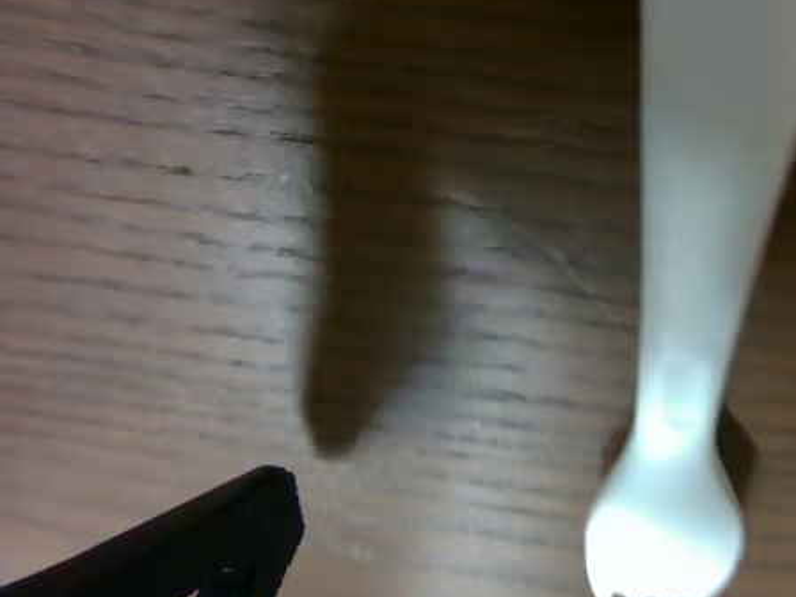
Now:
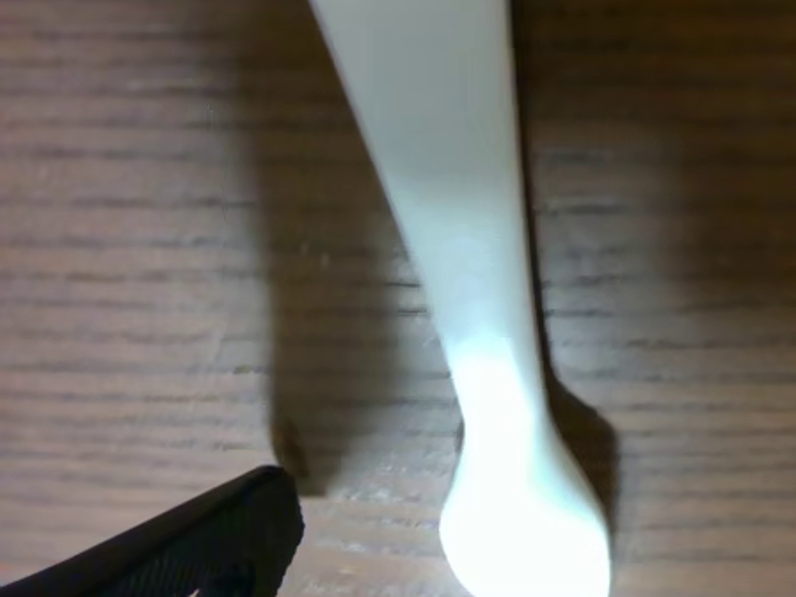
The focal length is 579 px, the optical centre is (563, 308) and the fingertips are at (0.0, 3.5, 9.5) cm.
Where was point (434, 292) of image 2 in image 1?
[651, 302]
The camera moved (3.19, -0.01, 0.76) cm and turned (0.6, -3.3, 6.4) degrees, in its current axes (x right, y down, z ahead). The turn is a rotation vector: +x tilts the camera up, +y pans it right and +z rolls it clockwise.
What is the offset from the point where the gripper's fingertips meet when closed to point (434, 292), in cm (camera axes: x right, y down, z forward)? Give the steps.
Same point in image 1: (651, 302)
Lens distortion: small
With the camera's turn undone = (651, 302) rotated by (-0.6, 3.3, -6.4) degrees = (684, 296)
Disparity in x = 684 - 434 = 250 px
Pixels from centre = 684 - 563 = 121 px
Depth = (focal length · move right - pixels from centre · move ahead) / disparity = (579 · 3.19 - 121 · 0.76) / 250 = (1847.01 - 91.96) / 250 = 1755.05 / 250 = 7.0 cm
Right of the camera = (x - centre x) · depth / focal length = (434 - 563) · 7.0 / 579 = -1.6 cm
Down from the camera = (y - centre y) · depth / focal length = (292 - 308) · 7.0 / 579 = -0.2 cm
From the fingertips = (right, down, depth) - fingertips = (-1.6, -0.2, 7.0) - (0.0, 3.5, 9.5) = (-1.6, -3.7, -2.5) cm
Would the fingertips close on that exact spot? no
